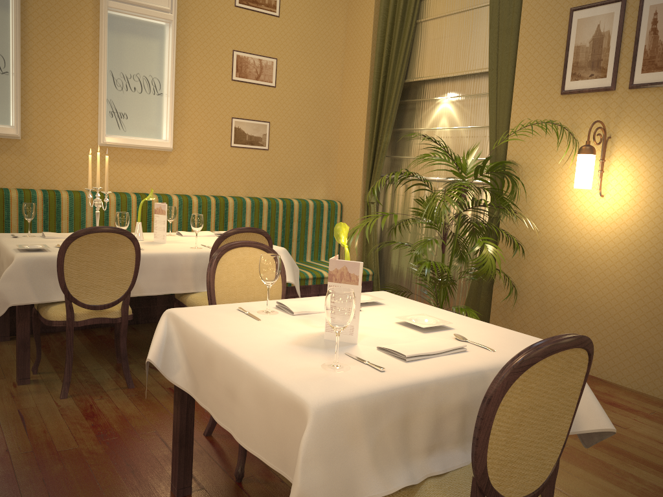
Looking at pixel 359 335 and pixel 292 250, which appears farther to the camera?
pixel 292 250

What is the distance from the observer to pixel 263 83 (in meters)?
5.90

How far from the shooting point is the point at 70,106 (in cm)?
489

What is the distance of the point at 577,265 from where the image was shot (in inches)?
165

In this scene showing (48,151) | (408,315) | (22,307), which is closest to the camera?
(408,315)

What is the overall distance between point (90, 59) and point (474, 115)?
3.42 meters

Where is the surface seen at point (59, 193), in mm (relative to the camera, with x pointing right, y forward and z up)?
(-2274, 4796, 457)

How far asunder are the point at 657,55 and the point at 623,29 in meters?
0.33

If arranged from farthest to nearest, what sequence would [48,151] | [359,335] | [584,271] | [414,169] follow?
[414,169] > [48,151] > [584,271] > [359,335]

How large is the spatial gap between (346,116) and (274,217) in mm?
1450

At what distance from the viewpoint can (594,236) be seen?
4.10m

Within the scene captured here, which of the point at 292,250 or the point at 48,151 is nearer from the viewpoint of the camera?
the point at 48,151

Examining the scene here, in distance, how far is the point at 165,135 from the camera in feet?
17.7

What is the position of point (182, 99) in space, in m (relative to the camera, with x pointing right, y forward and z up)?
(-1.41, 5.45, 1.42)

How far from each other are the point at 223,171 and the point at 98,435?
347 cm

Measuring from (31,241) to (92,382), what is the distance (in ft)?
3.35

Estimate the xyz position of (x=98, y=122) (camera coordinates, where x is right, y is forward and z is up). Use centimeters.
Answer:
(-204, 503, 110)

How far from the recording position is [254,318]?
2135 millimetres

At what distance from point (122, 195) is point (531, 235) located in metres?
3.49

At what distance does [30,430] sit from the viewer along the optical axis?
9.02ft

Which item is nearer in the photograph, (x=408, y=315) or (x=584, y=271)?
(x=408, y=315)

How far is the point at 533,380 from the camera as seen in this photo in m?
1.39

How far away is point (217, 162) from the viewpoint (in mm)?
5738
